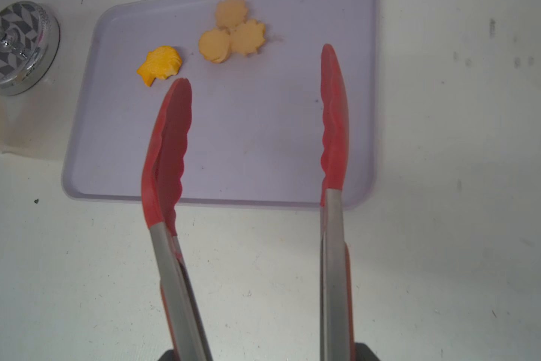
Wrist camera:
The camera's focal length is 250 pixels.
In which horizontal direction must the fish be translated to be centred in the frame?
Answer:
right
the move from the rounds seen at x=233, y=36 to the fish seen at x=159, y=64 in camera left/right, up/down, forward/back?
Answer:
93 mm left, 21 mm down, 16 mm forward
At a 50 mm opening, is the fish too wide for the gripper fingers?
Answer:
no
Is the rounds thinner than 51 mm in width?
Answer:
yes
